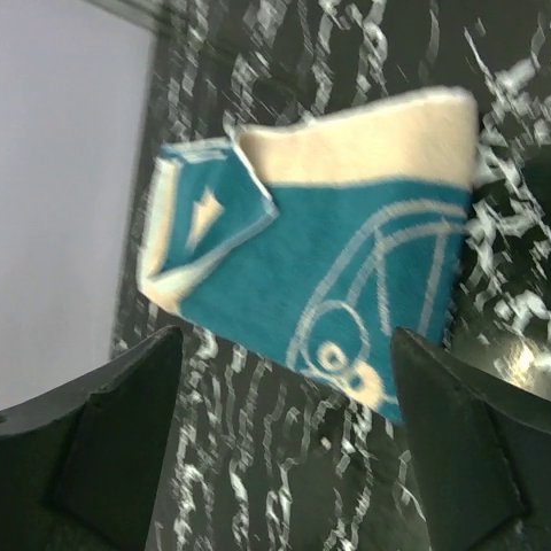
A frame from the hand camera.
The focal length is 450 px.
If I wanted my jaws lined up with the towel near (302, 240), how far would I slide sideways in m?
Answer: It comes to 0.011 m to the right.
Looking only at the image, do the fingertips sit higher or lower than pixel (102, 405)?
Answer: In the image, the fingertips appear higher than pixel (102, 405).
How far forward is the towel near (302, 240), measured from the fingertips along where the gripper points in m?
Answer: Around 0.151 m forward.
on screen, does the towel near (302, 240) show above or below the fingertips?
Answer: The towel near (302, 240) appears above the fingertips in the photo.
